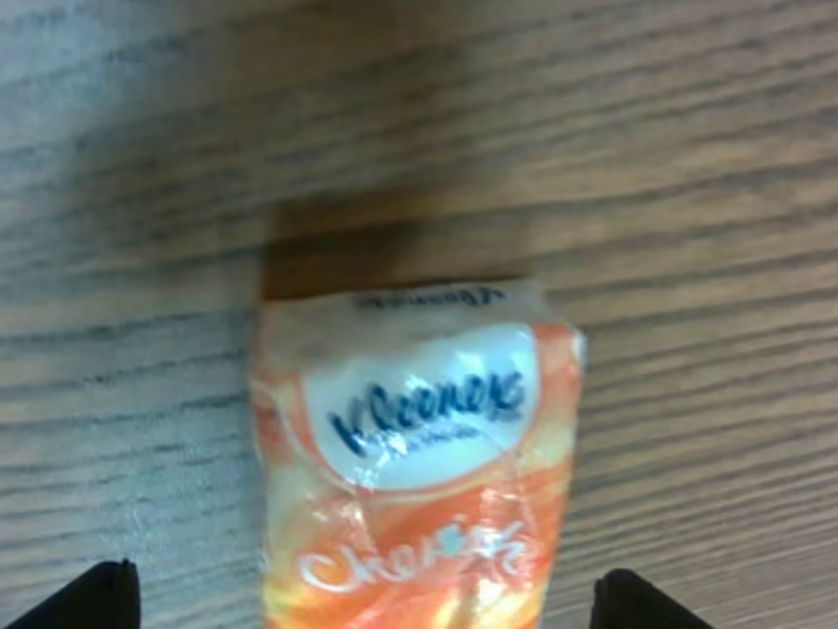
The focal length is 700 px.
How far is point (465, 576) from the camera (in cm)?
11.6
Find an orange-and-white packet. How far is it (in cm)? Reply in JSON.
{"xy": [415, 381], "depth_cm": 10.1}
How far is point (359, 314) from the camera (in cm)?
11.2
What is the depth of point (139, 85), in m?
0.105
